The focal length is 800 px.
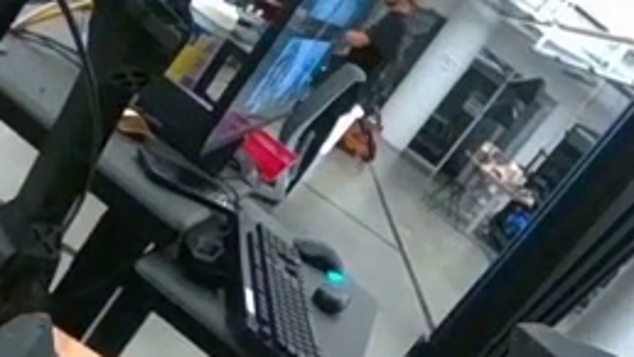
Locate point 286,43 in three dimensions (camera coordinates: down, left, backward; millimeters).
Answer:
(-179, 45, -1076)

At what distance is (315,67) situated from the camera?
140.7cm

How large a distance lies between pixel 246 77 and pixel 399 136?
4.007 metres

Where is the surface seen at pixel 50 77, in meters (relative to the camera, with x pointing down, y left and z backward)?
(-0.149, 0.397, -1.151)

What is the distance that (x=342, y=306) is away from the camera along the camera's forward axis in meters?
1.360

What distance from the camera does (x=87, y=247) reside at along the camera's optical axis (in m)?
1.102

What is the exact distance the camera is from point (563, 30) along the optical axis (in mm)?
4731

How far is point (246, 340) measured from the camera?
1.025 m

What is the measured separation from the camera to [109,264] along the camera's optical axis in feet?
3.617

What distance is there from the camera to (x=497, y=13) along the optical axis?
190.07 inches

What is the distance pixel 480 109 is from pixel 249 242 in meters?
3.785

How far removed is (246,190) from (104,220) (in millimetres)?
336

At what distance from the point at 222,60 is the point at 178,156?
0.538 feet

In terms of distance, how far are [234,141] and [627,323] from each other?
10.442ft

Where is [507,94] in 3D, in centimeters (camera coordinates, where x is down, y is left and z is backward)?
(-47.7, -108.2, -481.0)

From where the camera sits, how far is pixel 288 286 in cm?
121.3

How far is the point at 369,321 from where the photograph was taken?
141.6 cm

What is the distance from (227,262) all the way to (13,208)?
0.508m
